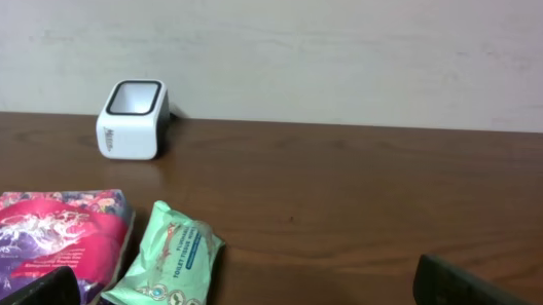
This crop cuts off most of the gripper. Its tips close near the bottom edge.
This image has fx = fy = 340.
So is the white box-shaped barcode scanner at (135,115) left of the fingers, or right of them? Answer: left
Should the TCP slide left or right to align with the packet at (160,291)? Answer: left
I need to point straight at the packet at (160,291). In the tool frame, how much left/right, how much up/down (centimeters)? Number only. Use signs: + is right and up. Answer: [-5.7, -11.1]
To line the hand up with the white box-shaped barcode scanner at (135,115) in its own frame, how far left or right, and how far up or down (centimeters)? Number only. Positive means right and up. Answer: [-14.7, -5.2]
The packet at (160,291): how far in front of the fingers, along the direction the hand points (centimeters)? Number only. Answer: 11.2
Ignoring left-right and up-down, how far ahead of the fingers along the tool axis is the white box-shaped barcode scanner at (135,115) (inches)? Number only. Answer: 15.0
